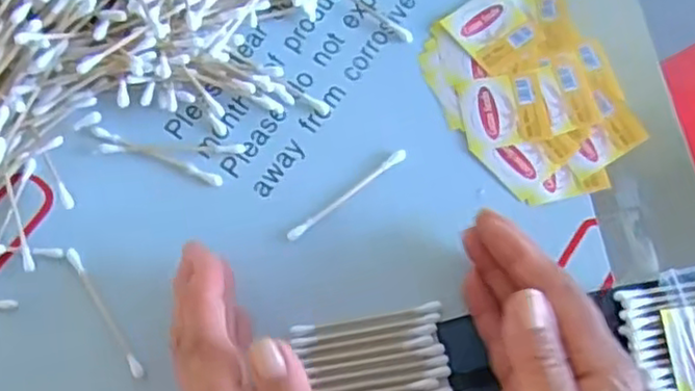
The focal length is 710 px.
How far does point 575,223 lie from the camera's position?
1.168 ft

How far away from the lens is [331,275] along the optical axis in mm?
344

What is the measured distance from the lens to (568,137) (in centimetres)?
36.6

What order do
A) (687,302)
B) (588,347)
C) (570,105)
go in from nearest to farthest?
(588,347) → (687,302) → (570,105)

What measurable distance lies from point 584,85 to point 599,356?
6.36 inches

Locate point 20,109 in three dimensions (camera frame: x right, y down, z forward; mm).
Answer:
(-163, -43, 353)

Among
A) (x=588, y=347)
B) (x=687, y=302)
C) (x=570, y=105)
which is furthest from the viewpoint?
(x=570, y=105)

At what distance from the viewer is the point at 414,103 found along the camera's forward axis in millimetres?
374

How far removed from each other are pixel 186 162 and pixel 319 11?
11.2 cm

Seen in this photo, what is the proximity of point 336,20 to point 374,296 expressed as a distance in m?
0.155

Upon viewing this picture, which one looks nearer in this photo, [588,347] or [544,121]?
[588,347]

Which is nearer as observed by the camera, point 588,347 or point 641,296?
point 588,347

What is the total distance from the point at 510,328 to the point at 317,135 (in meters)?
0.149

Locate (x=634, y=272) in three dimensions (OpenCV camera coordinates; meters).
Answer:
(0.141, 0.038, 0.348)

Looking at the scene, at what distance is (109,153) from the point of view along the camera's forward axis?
0.362 m

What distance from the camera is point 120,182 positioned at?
1.176ft

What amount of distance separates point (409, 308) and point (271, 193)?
0.090 metres

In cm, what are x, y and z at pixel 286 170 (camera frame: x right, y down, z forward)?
(-3.1, -1.3, 36.5)

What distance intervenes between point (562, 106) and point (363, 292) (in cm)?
14.2

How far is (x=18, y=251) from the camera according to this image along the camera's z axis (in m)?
0.349

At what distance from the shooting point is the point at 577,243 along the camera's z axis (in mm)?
352

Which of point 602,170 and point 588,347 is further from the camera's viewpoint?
point 602,170

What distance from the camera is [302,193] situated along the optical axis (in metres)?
0.361
